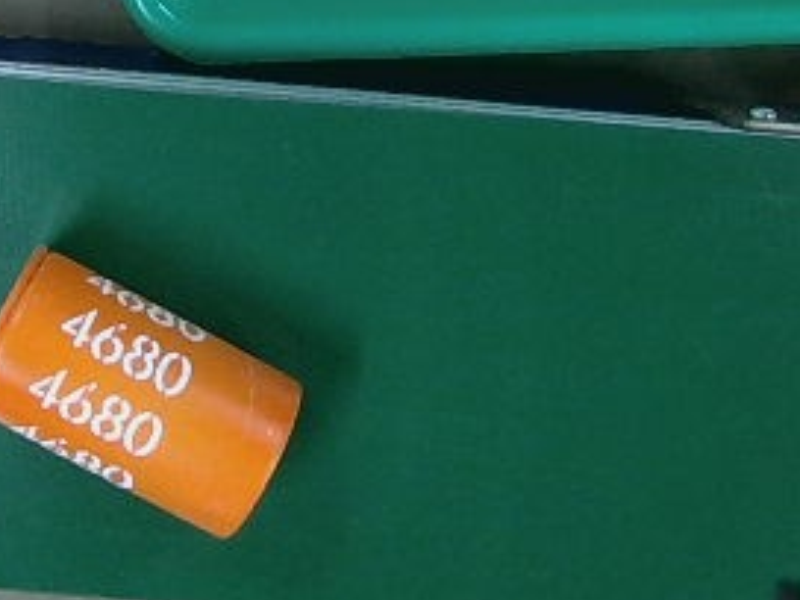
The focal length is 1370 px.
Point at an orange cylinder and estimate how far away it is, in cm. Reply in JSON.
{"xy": [95, 372], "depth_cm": 36.4}
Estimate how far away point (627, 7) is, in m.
0.417
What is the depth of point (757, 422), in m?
0.386
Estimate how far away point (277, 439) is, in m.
0.367
